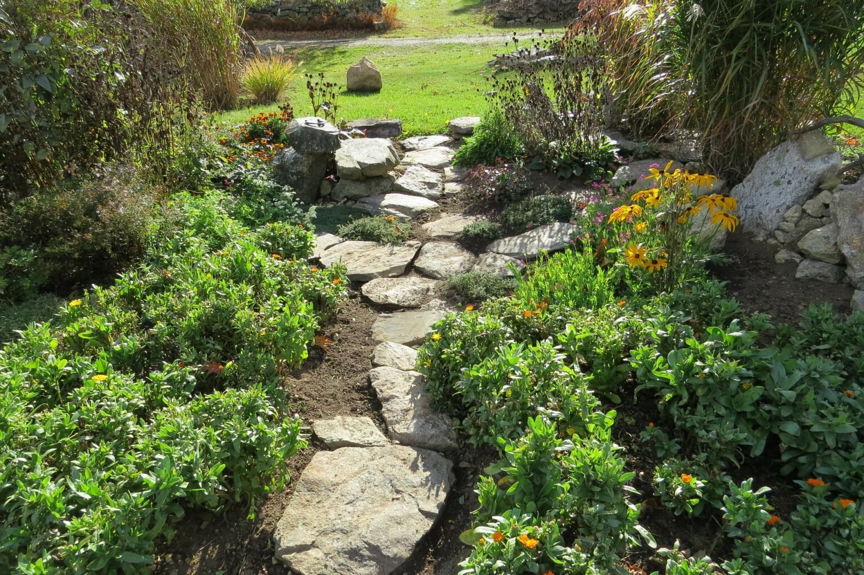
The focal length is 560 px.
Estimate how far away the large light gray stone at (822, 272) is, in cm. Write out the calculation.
Edge pixels: (797, 268), (843, 273)
Physical size ~ 29.1 cm
Size in the image = sqrt((843 - 797)**2 + (273 - 268)**2) = 46 px
Distance = focal length * physical size / size in the image = 560 * 29.1 / 46 = 354.3 cm
